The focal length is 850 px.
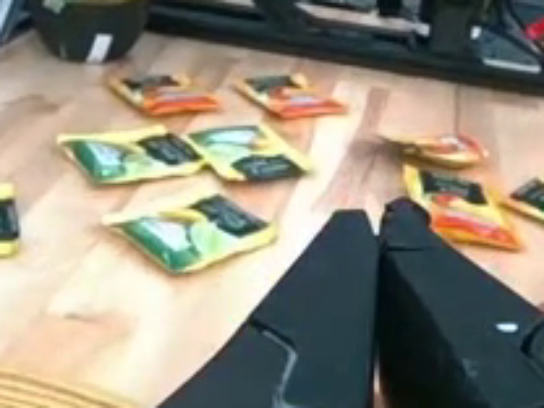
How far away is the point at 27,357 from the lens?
14.43 inches

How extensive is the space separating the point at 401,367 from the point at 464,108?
2.026 feet

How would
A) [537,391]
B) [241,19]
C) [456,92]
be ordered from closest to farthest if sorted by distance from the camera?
1. [537,391]
2. [456,92]
3. [241,19]

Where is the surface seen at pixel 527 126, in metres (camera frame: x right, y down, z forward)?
(0.202, -0.061, 0.662)

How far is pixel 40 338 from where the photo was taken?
377mm

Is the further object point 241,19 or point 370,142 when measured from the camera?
point 241,19

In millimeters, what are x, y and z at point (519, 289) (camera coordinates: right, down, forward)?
(131, 44, 453)

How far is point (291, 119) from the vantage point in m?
0.63

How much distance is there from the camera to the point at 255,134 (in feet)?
1.93

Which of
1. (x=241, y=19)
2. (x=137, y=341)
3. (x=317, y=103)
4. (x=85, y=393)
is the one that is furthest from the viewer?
(x=241, y=19)

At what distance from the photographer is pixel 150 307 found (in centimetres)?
40.6

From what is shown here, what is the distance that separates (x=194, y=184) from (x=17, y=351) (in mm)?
176

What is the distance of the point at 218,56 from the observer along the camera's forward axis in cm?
74.1

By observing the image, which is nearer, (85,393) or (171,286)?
(85,393)

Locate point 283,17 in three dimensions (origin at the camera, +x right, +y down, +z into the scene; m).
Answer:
(0.011, -0.171, 0.765)

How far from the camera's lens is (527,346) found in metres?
0.07

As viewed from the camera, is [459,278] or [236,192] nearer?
[459,278]

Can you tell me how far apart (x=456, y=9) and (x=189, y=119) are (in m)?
0.27

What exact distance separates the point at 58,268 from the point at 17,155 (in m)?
0.13

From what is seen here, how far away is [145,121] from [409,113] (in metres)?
0.21

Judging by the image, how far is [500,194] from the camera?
1.806 ft

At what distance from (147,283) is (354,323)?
0.35 meters

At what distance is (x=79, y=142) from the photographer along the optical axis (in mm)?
536
